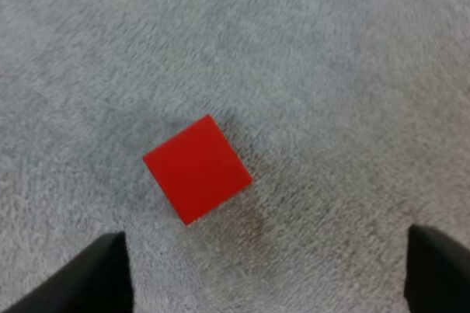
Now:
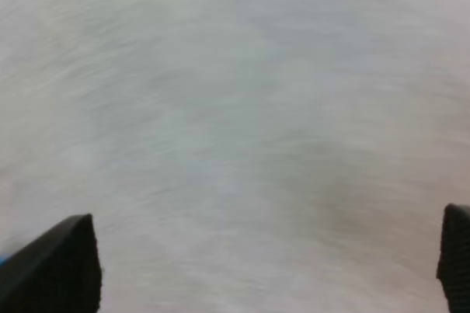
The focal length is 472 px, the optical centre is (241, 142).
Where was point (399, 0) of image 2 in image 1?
out of view
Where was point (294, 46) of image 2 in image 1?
out of view
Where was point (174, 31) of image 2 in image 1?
out of view
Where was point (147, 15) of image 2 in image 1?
out of view
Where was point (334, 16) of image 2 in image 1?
out of view
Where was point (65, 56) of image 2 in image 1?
out of view
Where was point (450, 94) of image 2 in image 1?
out of view
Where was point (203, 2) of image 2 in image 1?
out of view
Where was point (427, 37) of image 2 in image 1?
out of view
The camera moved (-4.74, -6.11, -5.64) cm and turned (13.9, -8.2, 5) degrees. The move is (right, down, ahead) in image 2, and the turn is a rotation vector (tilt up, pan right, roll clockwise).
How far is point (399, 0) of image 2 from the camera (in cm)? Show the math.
Match in image 1: out of view, so can't triangulate
Depth ≈ 38.2 cm
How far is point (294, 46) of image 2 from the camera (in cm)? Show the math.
Match in image 1: out of view, so can't triangulate
Depth ≈ 38.6 cm
